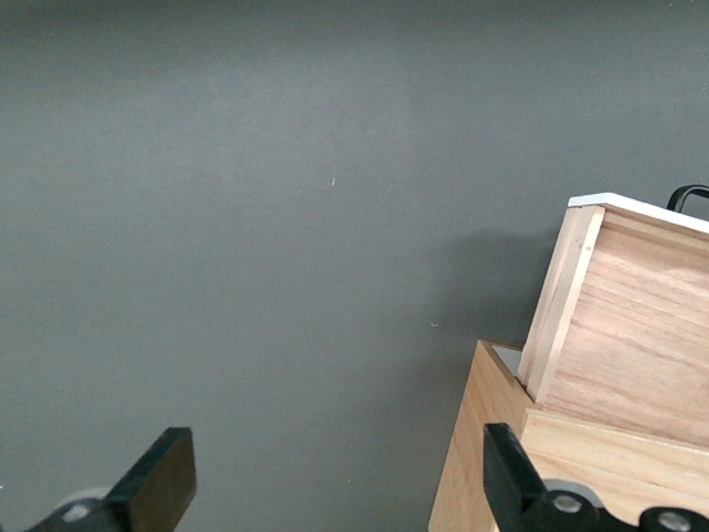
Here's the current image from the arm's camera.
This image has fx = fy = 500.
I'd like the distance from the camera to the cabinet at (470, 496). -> It's roughly 47.6cm from the lens.
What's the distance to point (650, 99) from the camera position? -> 53.9cm.
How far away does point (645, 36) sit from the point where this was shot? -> I'd say 53.0cm.
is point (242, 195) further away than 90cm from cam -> no
